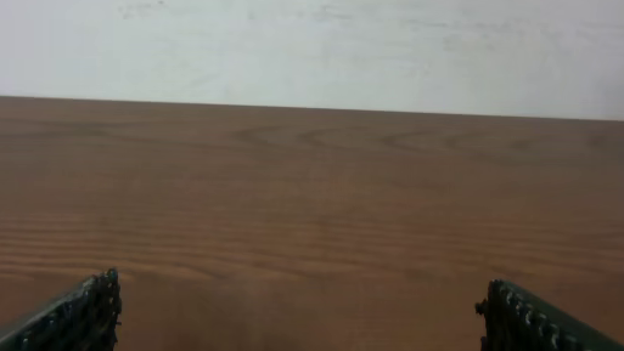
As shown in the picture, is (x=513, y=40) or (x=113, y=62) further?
(x=513, y=40)

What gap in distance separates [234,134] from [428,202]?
26.3 cm

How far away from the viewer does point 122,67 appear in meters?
0.555

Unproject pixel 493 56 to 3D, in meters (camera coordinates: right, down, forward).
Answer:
(0.284, -0.187, 0.612)

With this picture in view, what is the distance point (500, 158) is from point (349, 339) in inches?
14.46

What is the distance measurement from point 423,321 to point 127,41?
50.8cm

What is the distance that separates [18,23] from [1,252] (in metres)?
0.356

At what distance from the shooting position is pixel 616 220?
43.8 centimetres

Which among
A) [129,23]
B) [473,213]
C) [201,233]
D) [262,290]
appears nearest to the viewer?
[262,290]

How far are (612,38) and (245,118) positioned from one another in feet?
1.956

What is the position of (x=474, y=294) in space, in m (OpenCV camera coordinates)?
(0.134, 0.098, 0.328)

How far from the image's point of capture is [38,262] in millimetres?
313

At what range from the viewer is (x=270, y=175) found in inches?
17.64

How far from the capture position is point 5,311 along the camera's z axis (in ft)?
0.900

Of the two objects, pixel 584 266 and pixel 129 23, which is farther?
pixel 129 23

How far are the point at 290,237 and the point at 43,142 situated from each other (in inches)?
12.98

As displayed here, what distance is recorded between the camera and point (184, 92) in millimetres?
584

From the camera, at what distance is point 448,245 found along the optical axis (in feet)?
1.233

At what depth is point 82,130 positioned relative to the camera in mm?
495

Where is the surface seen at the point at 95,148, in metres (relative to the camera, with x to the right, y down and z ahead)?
(-0.255, -0.032, 0.461)

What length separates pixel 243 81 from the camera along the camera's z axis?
1.921 ft

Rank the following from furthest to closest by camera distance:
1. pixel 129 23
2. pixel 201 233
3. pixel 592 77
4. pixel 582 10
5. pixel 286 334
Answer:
pixel 592 77
pixel 582 10
pixel 129 23
pixel 201 233
pixel 286 334

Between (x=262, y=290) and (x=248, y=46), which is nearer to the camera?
(x=262, y=290)
